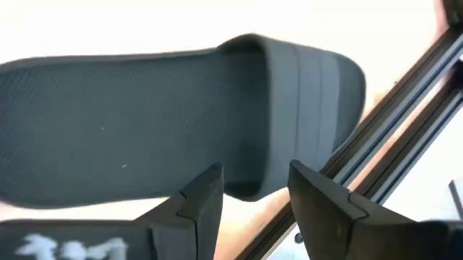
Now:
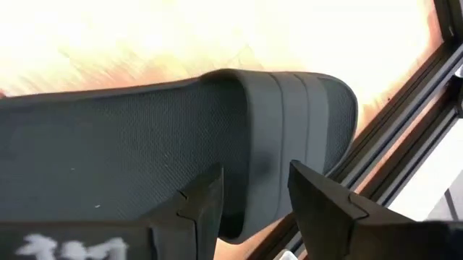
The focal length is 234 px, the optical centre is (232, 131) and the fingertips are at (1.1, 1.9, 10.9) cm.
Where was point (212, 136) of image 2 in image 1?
[232, 106]
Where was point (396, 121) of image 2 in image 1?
[401, 103]
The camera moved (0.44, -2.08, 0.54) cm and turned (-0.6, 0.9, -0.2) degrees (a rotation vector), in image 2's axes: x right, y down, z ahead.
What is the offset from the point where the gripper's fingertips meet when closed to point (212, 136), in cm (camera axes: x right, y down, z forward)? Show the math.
Match in image 1: (232, 106)
Lens distortion: small
With the camera's turn undone = (232, 106) rotated by (0.6, -0.9, 0.2) degrees = (228, 104)
Parallax in y = 104 - 136 = -32 px
Pixels from centre = 104 - 131 = -27 px
Depth = (focal length × move down - pixels from centre × move ahead) / parallax = (234 × (-2.08) - (-27) × 0.54) / (-32) = (-486.72 - (-14.58)) / (-32) = -472.14 / (-32) = 14.8 cm
Right of the camera = (x - centre x) × depth / focal length = (212 - 232) × 14.8 / 234 = -1.3 cm
Down from the camera = (y - centre y) × depth / focal length = (136 - 131) × 14.8 / 234 = 0.3 cm
From the fingertips = (right, down, depth) - fingertips = (-1.3, 0.3, 14.8) - (1.1, 1.9, 10.9) = (-2.4, -1.6, 3.9) cm
If I closed now, would that point be between the fingertips? no
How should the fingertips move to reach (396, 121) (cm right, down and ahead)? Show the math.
Match in image 1: (401, 103)
Lens distortion: small
With the camera's turn undone = (401, 103) rotated by (0.6, -0.9, 0.2) degrees = (396, 101)
Parallax in y = 101 - 121 = -20 px
Pixels from centre = 101 - 131 = -30 px
Depth = (focal length × move down - pixels from centre × move ahead) / parallax = (234 × (-2.08) - (-30) × 0.54) / (-20) = (-486.72 - (-16.2)) / (-20) = -470.52 / (-20) = 23.5 cm
Right of the camera ≈ 16.6 cm
Down from the camera ≈ -1.0 cm
From the fingertips = (right, down, depth) - fingertips = (16.6, -1.0, 23.5) - (1.1, 1.9, 10.9) = (15.5, -2.9, 12.6) cm
If I closed now, would that point be between the fingertips? no
